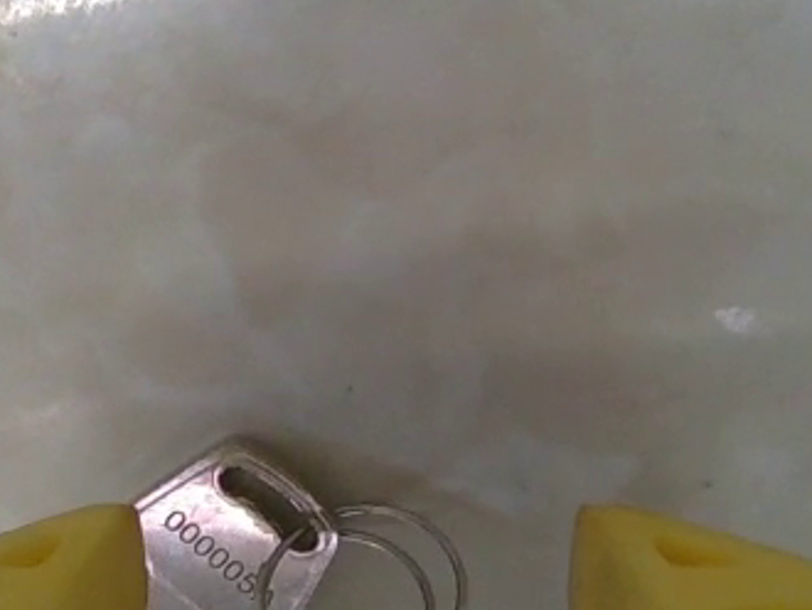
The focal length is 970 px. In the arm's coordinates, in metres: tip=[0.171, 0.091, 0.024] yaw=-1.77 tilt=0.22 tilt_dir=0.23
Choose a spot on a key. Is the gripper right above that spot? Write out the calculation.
Key: pixel (212, 544)
Going straight down, the gripper lands at: (371, 459)
Gap right in the image ~ -0.018 m
Gap up in the image ~ -0.012 m
Image right, in the arm's axes = (cos(yaw), sin(yaw)) = (cos(-1.77), sin(-1.77)) = (-0.198, -0.980)
Image up, in the arm's axes = (-sin(yaw), cos(yaw)) = (0.980, -0.198)
Move = gap right * image right + gap up * image up = -0.018 * (-0.198, -0.980) + (-0.012) * (0.980, -0.198) = (-0.008, 0.020) m
New position = tip + move = (0.171, 0.091) + (-0.008, 0.020) = (0.163, 0.111) m
Length of the move = sqrt((-0.008)**2 + 0.020**2) = 0.022 m
Lined up (within 0.02 m)? 0.022 >= 0.02, so no
